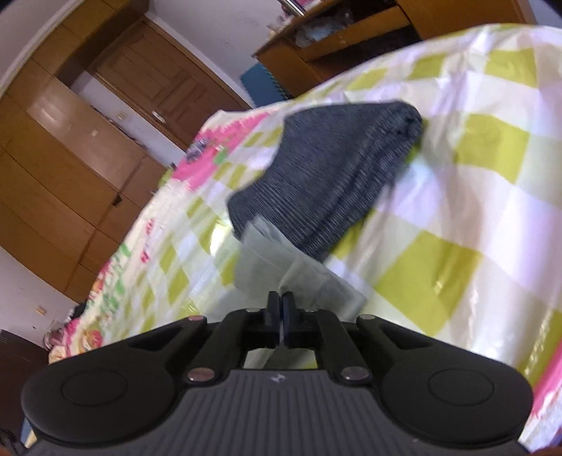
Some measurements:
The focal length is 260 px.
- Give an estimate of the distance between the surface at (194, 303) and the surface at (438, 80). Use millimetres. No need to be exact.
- Close to 397 millimeters.
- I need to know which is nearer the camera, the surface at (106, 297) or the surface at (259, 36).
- That would be the surface at (106, 297).
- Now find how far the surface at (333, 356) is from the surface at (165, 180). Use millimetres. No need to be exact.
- Approximately 2238 millimeters.
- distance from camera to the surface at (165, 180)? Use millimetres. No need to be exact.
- I'd estimate 2031 millimeters.
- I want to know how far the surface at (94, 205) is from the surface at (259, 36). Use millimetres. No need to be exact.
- The distance is about 2000 millimeters.
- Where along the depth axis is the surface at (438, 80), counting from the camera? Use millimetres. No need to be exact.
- The surface at (438, 80) sits about 195 millimeters away.
